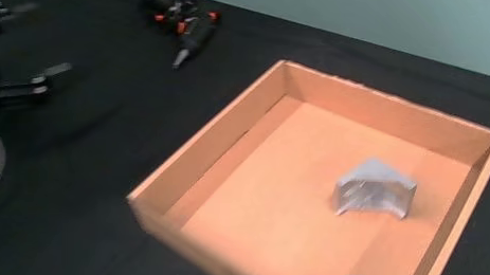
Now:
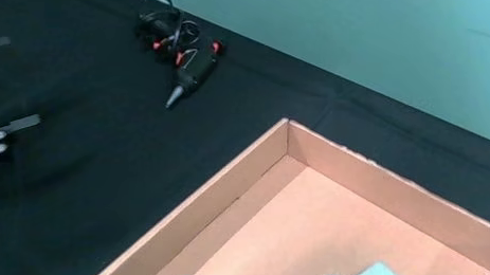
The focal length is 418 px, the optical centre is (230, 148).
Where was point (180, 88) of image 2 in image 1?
[186, 50]
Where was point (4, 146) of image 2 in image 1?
[44, 88]
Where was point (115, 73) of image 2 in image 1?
[124, 46]
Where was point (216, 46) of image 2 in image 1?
[213, 14]
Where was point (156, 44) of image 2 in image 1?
[159, 17]
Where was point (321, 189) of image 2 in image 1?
[318, 118]
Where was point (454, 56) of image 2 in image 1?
[429, 14]
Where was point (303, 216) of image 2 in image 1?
[305, 139]
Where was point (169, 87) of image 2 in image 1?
[175, 51]
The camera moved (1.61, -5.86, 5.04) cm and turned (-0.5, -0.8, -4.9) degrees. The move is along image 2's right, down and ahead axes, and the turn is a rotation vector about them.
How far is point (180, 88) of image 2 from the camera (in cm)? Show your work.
In image 1: (186, 50)
Lens distortion: small
Corrected for the turn = (186, 50) rotated by (0.5, 0.8, 4.9) degrees = (200, 43)
Disparity in y = 43 − 88 = -45 px
Pixels from centre = 43 − 148 = -105 px
Depth = (focal length × move down − pixels from centre × move ahead) / disparity = (418 × (-5.86) − (-105) × 5.04) / (-45) = (-2449.48 − (-529.2)) / (-45) = -1920.28 / (-45) = 42.7 cm
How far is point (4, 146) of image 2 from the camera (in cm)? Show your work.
In image 1: (44, 88)
Lens distortion: small
Corrected for the turn = (44, 88) rotated by (0.5, 0.8, 4.9) degrees = (57, 69)
Disparity in y = 69 − 146 = -77 px
Pixels from centre = 69 − 148 = -79 px
Depth = (focal length × move down − pixels from centre × move ahead) / disparity = (418 × (-5.86) − (-79) × 5.04) / (-77) = (-2449.48 − (-398.16)) / (-77) = -2051.32 / (-77) = 26.6 cm
